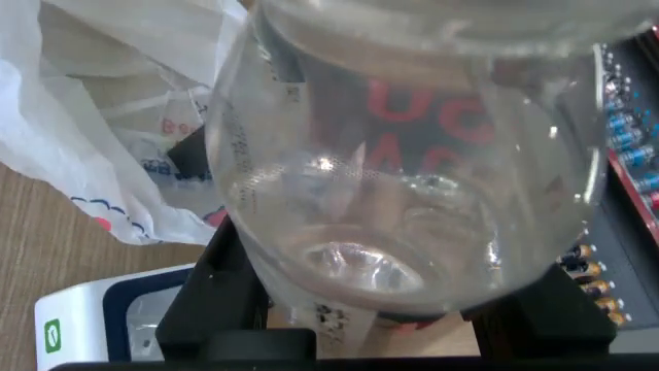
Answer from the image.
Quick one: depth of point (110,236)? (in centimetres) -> From the viewpoint of this photo, point (110,236) is 27.0 centimetres away.
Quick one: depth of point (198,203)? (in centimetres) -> From the viewpoint of this photo, point (198,203) is 33.6 centimetres away.
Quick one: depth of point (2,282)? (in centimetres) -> From the viewpoint of this photo, point (2,282) is 21.4 centimetres away.
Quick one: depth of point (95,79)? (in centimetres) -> From the viewpoint of this photo, point (95,79) is 31.3 centimetres away.
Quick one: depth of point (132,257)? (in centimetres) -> From the viewpoint of this photo, point (132,257) is 27.6 centimetres away.
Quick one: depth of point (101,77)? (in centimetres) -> From the viewpoint of this photo, point (101,77) is 31.9 centimetres away.
